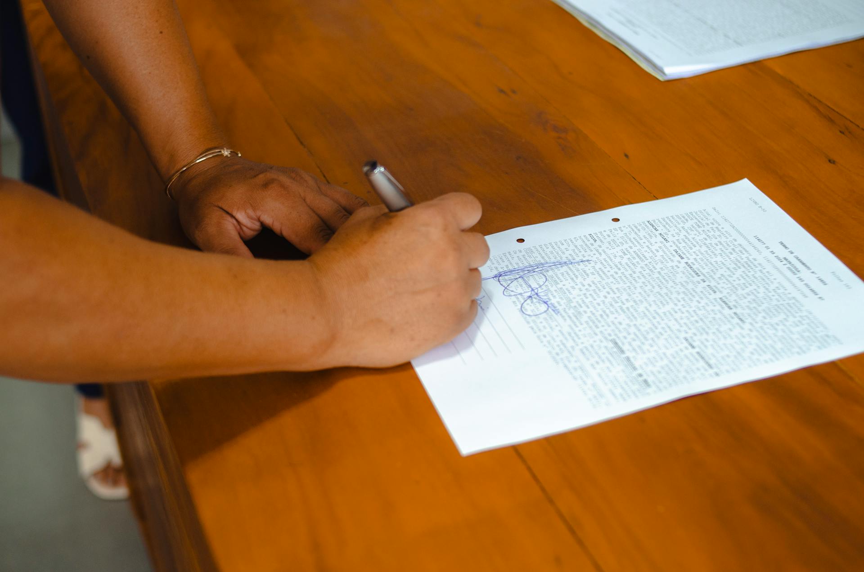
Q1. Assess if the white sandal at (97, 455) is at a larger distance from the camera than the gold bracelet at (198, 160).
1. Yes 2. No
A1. 1

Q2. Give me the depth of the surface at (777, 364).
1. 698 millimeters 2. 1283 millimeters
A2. 1

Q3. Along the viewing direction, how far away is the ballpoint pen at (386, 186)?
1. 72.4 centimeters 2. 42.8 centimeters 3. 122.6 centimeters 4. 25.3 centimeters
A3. 1

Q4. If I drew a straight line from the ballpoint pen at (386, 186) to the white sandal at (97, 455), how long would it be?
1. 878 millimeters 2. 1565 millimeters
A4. 1

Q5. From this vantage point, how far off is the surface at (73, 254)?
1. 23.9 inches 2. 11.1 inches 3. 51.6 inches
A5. 1

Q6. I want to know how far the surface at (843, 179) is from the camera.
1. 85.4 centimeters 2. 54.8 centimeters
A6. 1

